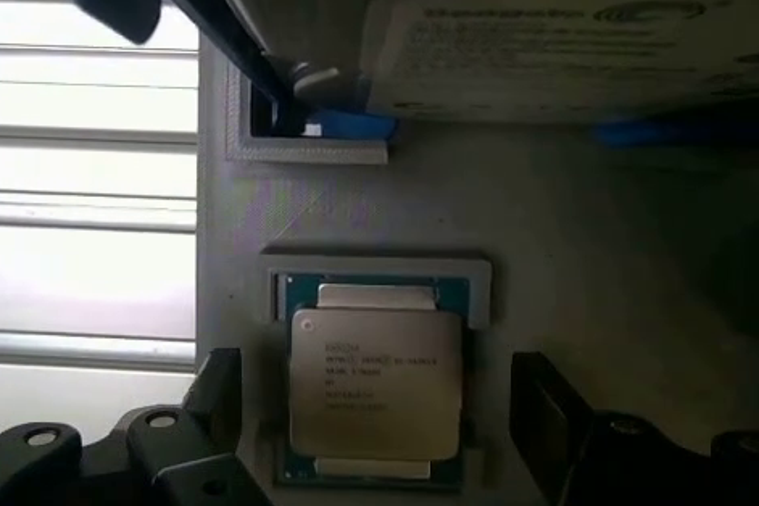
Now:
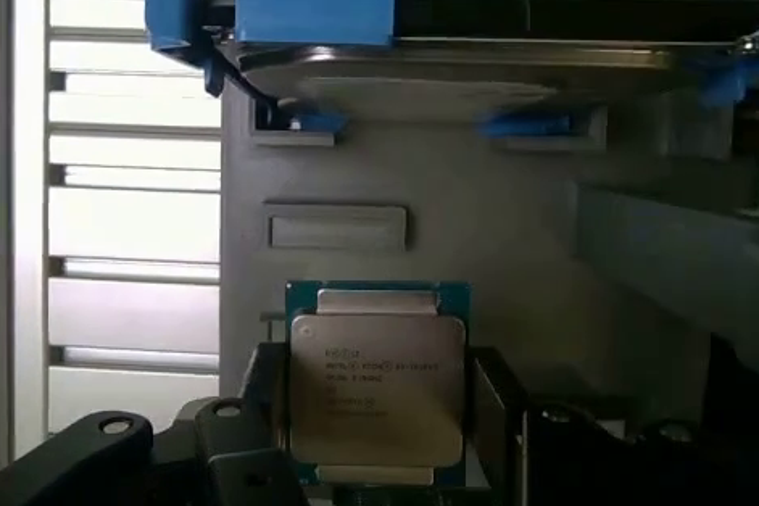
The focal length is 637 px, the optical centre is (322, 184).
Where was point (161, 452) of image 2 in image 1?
on the gripper
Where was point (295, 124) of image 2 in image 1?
[314, 128]
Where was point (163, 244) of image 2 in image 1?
[110, 310]
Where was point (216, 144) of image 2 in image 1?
[190, 157]
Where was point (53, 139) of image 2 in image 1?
out of view
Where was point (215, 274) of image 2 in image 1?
[189, 356]
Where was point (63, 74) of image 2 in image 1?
out of view
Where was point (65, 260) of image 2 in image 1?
out of view
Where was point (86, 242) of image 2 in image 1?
out of view
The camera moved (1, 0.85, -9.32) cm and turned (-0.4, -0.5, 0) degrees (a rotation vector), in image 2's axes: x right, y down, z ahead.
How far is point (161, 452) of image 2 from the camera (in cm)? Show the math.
Same point in image 1: it moves with the camera, so can't triangulate
Depth ≈ 9.9 cm
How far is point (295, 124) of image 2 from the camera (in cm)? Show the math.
Same point in image 1: (314, 128)
Lens distortion: small
With the camera's turn undone = (314, 128) rotated by (0.4, 0.5, 0) degrees = (320, 124)
Shift in x = 320 − 295 = 25 px
Pixels from centre = 320 − 322 = -2 px
Depth = (focal length × move right − pixels from centre × move ahead) ÷ shift = (637 × 1 − (-2) × (-9.32)) ÷ 25 = (637 − 18.64) ÷ 25 = 618.36 ÷ 25 = 24.7 cm
